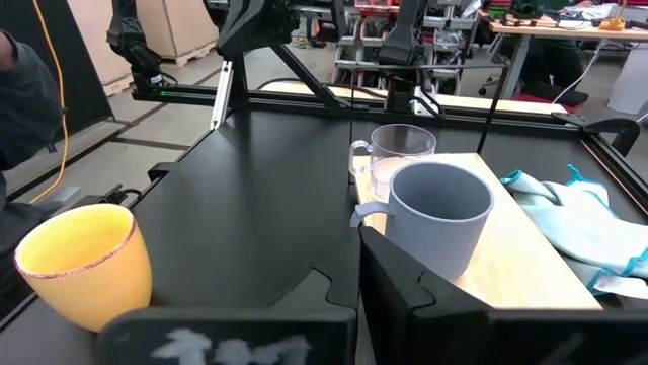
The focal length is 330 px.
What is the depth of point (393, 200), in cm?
27.0
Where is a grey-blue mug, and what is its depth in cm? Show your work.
Location: (432, 231)
Opposite edges: (390, 187), (479, 237)
Span in pixels = sqrt((479 - 390)**2 + (237 - 187)**2) = 102 px
True span ~ 8.3 cm
Distance from the camera = focal length * true span / span in pixels = 330 * 8.3 / 102 = 26.9 cm
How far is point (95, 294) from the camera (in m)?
0.267
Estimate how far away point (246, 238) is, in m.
0.415
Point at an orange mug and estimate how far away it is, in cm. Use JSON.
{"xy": [82, 254], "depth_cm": 30.1}
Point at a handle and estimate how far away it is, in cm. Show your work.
Location: (375, 207)
Opposite edges: (352, 218), (387, 204)
Span in pixels = sqrt((387 - 352)**2 + (218 - 204)**2) = 38 px
True span ~ 3.2 cm
Distance from the camera = focal length * true span / span in pixels = 330 * 3.2 / 38 = 27.8 cm
